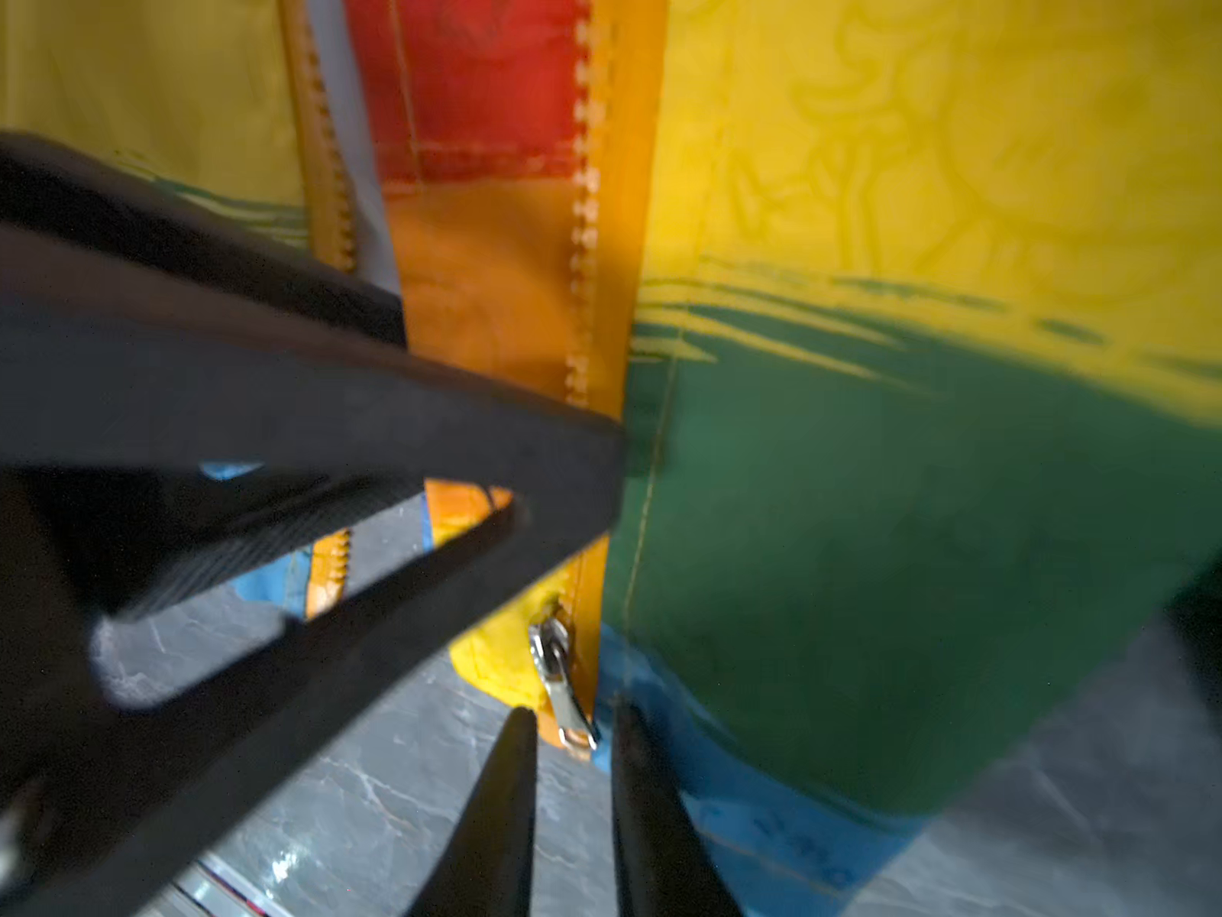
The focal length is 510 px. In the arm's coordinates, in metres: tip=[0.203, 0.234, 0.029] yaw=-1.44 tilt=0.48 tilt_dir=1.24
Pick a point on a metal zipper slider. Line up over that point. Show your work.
Metal zipper slider: pixel (546, 632)
Where the gripper would land: (583, 702)
Gap right in the picture ~ -0.007 m
Gap up in the picture ~ 0.014 m
Picture right, in the arm's axes = (cos(yaw), sin(yaw)) = (cos(-1.44), sin(-1.44)) = (0.130, -0.991)
Picture up, in the arm's axes = (-sin(yaw), cos(yaw)) = (0.991, 0.130)
Move = gap right * picture right + gap up * picture up = -0.007 * (0.130, -0.991) + 0.014 * (0.991, 0.130) = (0.013, 0.009) m
Goal = tip + move = (0.203, 0.234) + (0.013, 0.009) = (0.216, 0.243) m
Distance to move = sqrt(0.013**2 + 0.009**2) = 0.016 m
Lined up before the move (within 0.02 m)? 0.016 < 0.02, so yes
